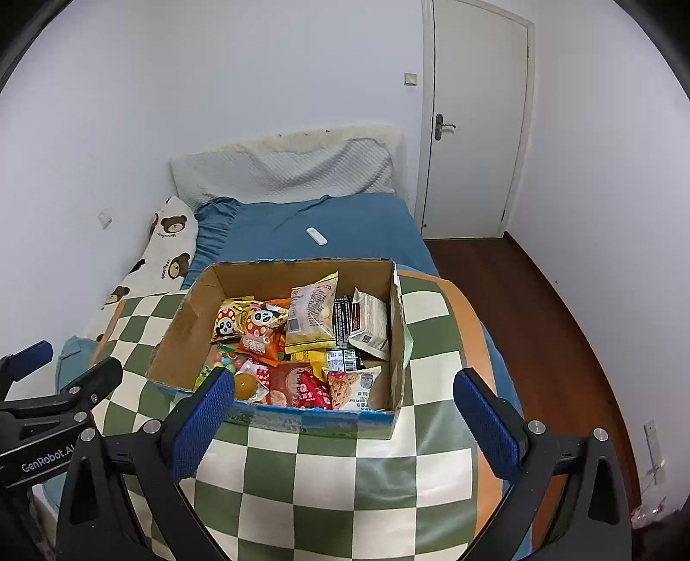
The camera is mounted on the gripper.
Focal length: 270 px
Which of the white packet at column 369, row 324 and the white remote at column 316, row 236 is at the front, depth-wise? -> The white packet.
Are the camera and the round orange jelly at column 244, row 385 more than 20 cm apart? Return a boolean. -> True
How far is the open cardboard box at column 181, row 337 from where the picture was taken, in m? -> Approx. 0.380 m.
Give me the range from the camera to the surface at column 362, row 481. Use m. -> Approx. 0.280 m.
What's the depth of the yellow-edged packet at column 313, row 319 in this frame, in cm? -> Approx. 37.8 cm.
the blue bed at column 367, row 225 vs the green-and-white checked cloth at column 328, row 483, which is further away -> The blue bed.
